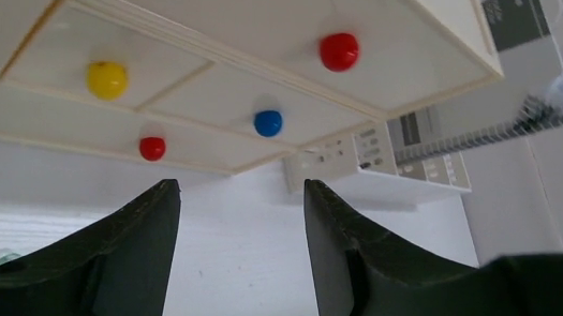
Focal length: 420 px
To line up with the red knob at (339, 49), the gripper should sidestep right.
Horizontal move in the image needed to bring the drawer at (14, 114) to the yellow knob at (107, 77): right.
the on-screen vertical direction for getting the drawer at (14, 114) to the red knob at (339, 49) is up
